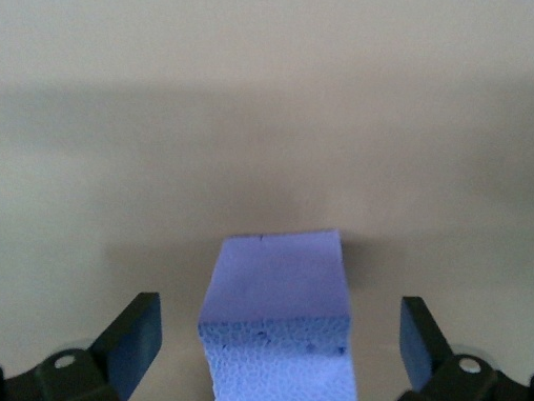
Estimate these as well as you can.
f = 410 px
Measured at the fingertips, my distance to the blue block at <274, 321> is eight millimetres.
